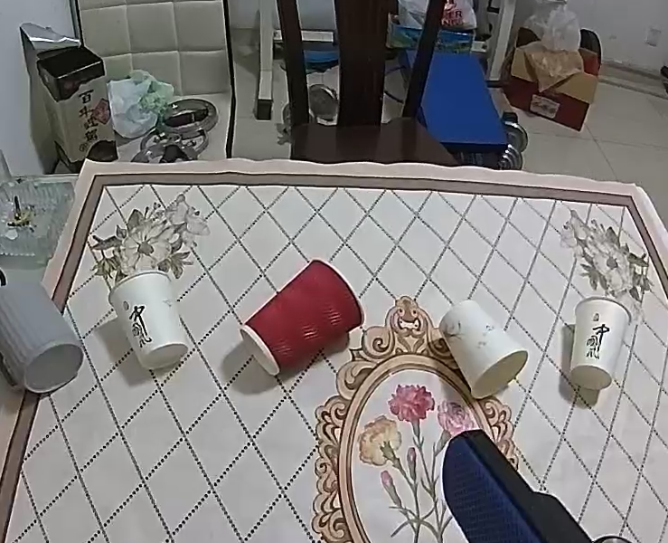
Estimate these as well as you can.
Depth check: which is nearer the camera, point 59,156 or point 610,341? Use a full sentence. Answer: Between point 610,341 and point 59,156, the nearer to the camera turns out to be point 610,341.
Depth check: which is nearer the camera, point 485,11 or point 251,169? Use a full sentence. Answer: Between point 251,169 and point 485,11, the nearer to the camera turns out to be point 251,169.
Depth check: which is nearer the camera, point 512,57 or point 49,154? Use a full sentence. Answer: Between point 49,154 and point 512,57, the nearer to the camera turns out to be point 49,154.
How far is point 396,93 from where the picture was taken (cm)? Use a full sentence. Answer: Point 396,93 lies at roughly 183 cm from the camera.
